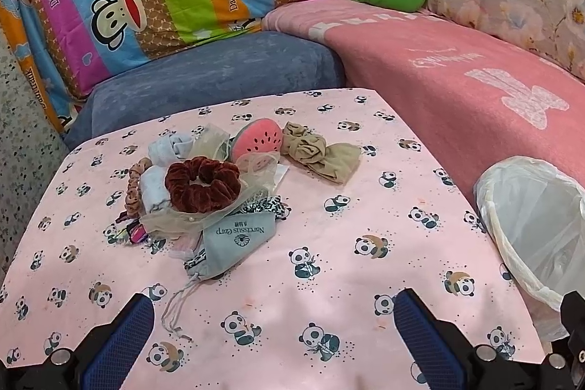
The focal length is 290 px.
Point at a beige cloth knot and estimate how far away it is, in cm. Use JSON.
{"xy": [321, 152], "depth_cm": 34.2}
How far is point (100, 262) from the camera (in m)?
0.317
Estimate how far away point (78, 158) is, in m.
0.511
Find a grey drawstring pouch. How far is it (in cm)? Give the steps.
Location: (232, 236)
Opposite edges: (187, 270), (270, 211)
Span in pixels = sqrt((270 - 187)^2 + (270 - 211)^2) = 102 px
Physical span: about 10.6 cm
Distance from the camera = focal length * physical span / span in pixels = 290 * 10.6 / 102 = 30.1 cm
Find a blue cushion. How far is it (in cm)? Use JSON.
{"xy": [213, 78], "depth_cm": 69.4}
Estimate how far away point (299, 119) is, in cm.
47.1
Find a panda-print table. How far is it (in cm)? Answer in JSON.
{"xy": [271, 374], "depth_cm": 21.5}
